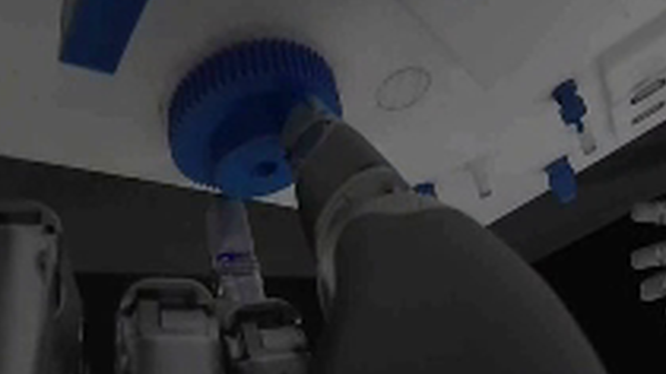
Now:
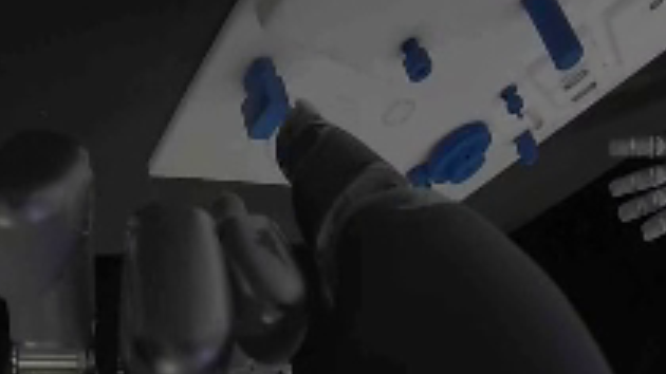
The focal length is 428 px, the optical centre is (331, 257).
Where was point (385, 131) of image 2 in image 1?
[383, 119]
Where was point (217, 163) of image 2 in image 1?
[74, 137]
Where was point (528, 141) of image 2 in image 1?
[563, 169]
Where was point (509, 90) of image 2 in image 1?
[565, 88]
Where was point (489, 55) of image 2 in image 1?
out of view
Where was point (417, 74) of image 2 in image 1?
out of view
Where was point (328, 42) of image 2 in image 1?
out of view
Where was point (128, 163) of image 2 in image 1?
out of view
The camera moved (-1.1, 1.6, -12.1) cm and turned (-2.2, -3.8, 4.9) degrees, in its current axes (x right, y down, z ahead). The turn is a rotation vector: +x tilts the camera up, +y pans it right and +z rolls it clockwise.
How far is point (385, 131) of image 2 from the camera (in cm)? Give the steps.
Match in image 1: (383, 119)
Lens distortion: too large to triangulate
Depth ≈ 29.6 cm
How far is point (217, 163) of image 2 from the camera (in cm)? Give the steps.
Match in image 1: (74, 137)
Lens distortion: too large to triangulate
Depth ≈ 25.2 cm
